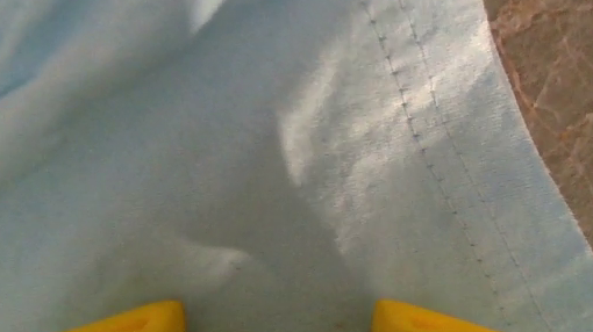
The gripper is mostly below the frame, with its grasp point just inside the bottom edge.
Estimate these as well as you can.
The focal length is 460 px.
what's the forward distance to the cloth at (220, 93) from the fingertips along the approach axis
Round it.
0.02 m

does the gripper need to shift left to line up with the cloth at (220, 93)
yes

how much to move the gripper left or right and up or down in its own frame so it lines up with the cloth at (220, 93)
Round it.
left: 0.01 m, then up: 0.04 m

